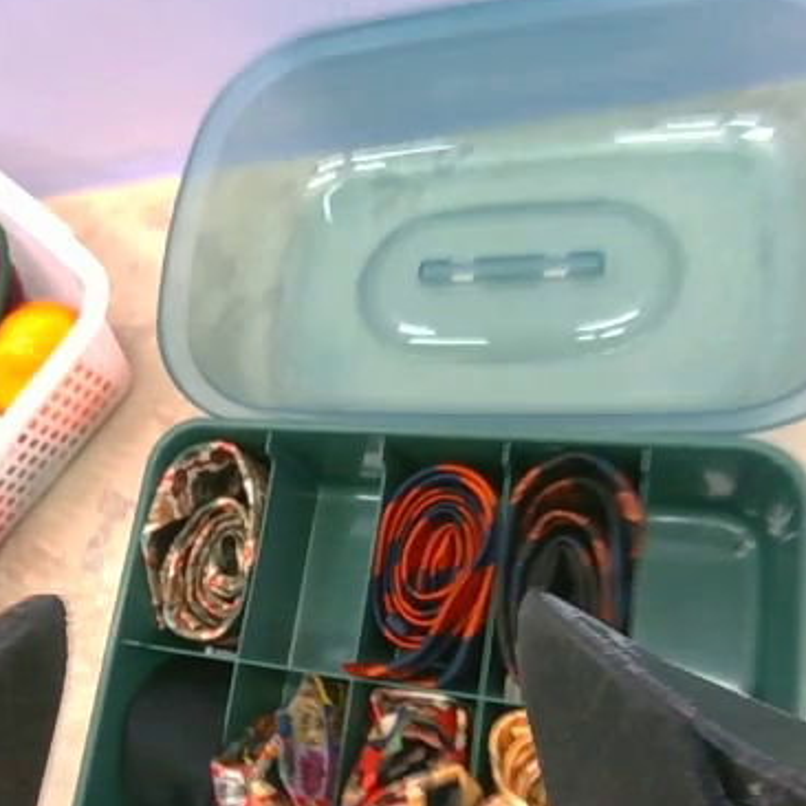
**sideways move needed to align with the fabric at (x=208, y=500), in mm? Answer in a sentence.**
It comes to 48mm left.

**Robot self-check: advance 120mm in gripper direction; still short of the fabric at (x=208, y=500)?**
Yep.

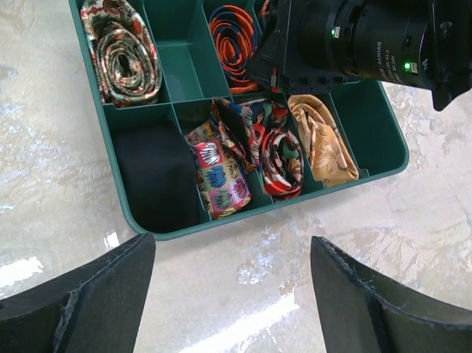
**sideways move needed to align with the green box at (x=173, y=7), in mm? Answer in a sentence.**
It comes to 67mm left.

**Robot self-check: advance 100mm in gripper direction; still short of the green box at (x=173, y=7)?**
Yep.

